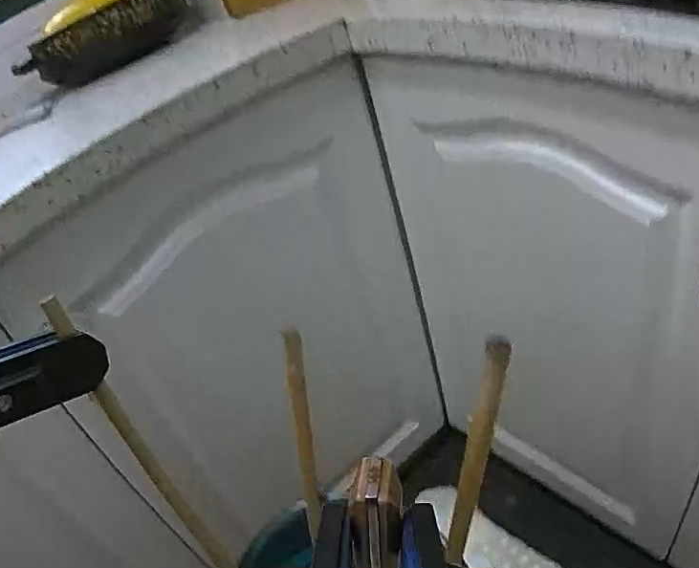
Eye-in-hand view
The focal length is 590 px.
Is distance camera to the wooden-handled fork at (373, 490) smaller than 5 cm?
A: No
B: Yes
A: No
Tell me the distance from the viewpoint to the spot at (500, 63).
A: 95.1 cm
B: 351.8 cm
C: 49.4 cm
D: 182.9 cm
C: 49.4 cm
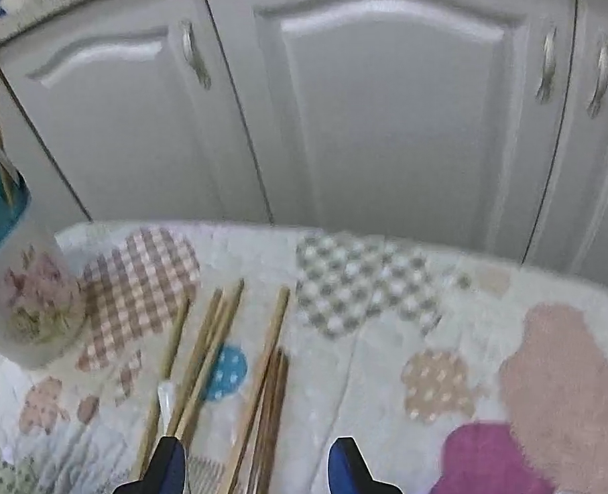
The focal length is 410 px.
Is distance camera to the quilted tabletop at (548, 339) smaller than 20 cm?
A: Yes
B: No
B: No
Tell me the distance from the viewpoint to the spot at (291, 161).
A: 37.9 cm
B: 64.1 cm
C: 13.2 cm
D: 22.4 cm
B: 64.1 cm
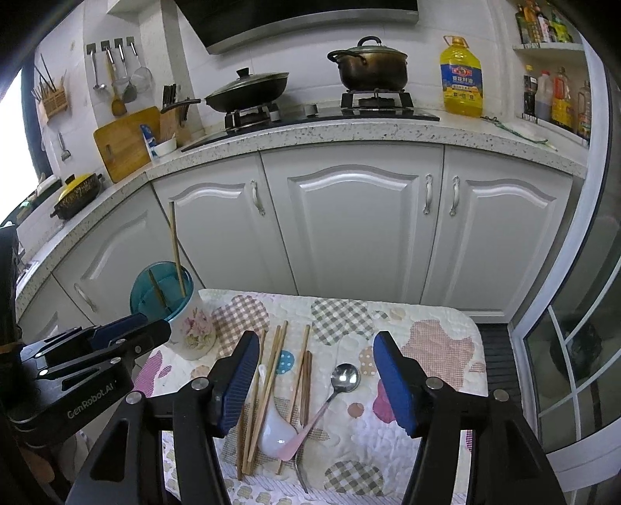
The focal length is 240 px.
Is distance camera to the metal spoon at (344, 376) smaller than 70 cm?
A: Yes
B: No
A: Yes
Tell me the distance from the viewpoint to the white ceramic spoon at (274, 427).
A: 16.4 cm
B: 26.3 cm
B: 26.3 cm
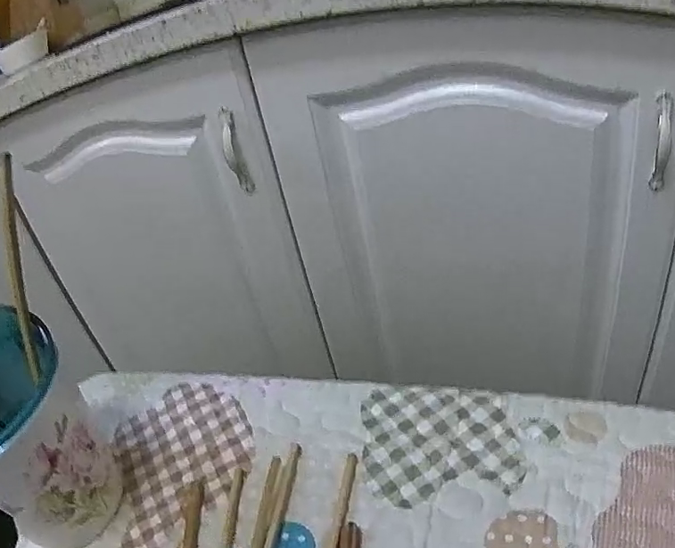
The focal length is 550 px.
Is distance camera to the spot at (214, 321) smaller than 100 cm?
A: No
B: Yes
B: Yes
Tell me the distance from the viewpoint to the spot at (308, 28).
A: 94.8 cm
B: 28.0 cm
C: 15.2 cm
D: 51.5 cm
D: 51.5 cm
